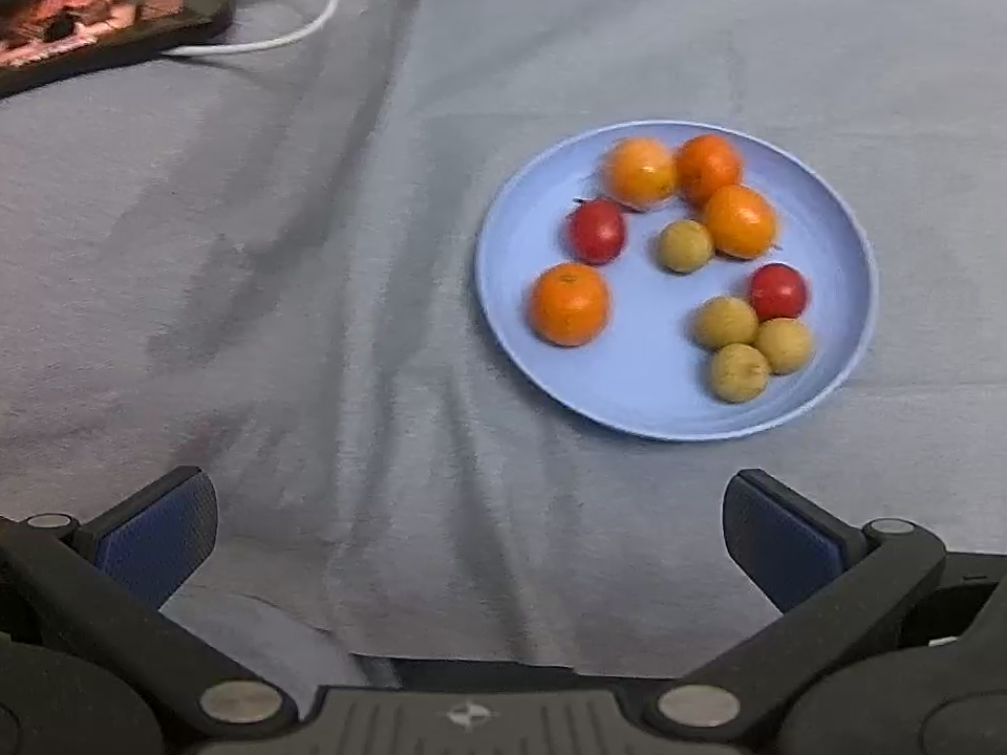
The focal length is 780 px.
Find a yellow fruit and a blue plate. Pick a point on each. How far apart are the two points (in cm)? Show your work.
Yellow fruit: at (727, 321), depth ≈ 34.3 cm
Blue plate: at (640, 379), depth ≈ 35.1 cm
Difference across the image ≈ 4.7 cm
Depth difference = 35.1 - 34.3 = 0.8 cm
Straight-line distance = sqrt(difference across the image^2 + depth difference^2) = sqrt(4.7^2 + 0.8^2) = 4.8 cm
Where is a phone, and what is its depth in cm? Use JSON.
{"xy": [132, 8], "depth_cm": 30.2}
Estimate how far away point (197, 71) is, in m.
0.302
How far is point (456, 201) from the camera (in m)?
0.434
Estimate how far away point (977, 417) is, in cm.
31.6
